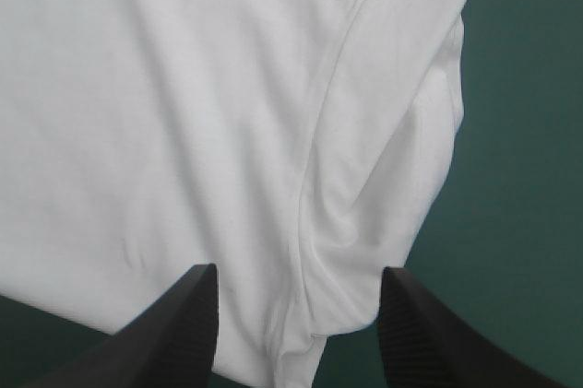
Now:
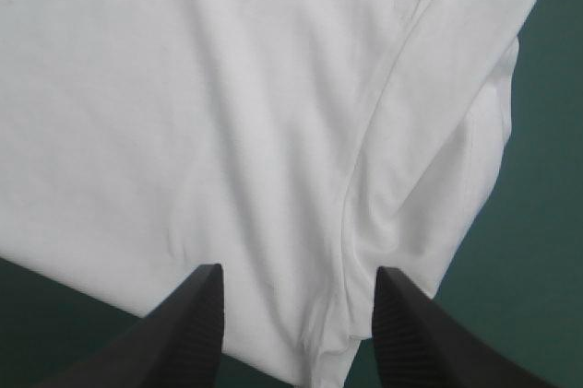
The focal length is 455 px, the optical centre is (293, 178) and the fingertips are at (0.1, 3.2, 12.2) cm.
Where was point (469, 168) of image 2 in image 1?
[421, 155]
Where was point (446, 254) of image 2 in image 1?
[403, 244]
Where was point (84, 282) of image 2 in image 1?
[39, 297]
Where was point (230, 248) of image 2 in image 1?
[188, 253]
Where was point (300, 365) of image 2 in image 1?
[264, 368]
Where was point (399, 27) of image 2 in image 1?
[342, 16]
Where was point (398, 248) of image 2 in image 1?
[355, 241]
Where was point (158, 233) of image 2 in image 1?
[113, 243]
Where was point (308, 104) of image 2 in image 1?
[258, 101]
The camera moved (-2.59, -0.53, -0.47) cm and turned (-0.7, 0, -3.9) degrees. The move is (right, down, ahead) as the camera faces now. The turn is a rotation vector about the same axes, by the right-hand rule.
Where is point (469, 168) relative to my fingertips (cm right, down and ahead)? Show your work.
Match in image 1: (421, 155)
Lens distortion: small
Corrected for the turn = (421, 155) rotated by (0.7, 0, 3.9) degrees = (423, 158)
Shift in x = 423 - 469 = -46 px
Pixels from centre = 423 - 293 = 130 px
Depth = (focal length * move right - pixels from centre * move ahead) / shift = (455 * (-2.59) - 130 * (-0.47)) / (-46) = (-1178.45 - (-61.1)) / (-46) = -1117.35 / (-46) = 24.3 cm
Right of the camera = (x - centre x) * depth / focal length = (469 - 293) * 24.3 / 455 = 9.4 cm
Down from the camera = (y - centre y) * depth / focal length = (168 - 178) * 24.3 / 455 = -0.5 cm
Offset = (right, down, depth) - fingertips = (9.4, -0.5, 24.3) - (0.1, 3.2, 12.2) = (9.3, -3.7, 12.1) cm
Between the fingers? no
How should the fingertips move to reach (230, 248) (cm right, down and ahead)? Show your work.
Match in image 1: (188, 253)
Lens distortion: small
Corrected for the turn = (188, 253) rotated by (0.7, 0, 3.9) degrees = (184, 240)
Shift in x = 184 - 230 = -46 px
Pixels from centre = 184 - 293 = -109 px
Depth = (focal length * move right - pixels from centre * move ahead) / shift = (455 * (-2.59) - (-109) * (-0.47)) / (-46) = (-1178.45 - 51.23) / (-46) = -1229.68 / (-46) = 26.7 cm
Right of the camera = (x - centre x) * depth / focal length = (230 - 293) * 26.7 / 455 = -3.7 cm
Down from the camera = (y - centre y) * depth / focal length = (248 - 178) * 26.7 / 455 = 4.1 cm
Offset = (right, down, depth) - fingertips = (-3.7, 4.1, 26.7) - (0.1, 3.2, 12.2) = (-3.8, 0.9, 14.5) cm
Between the fingers? no
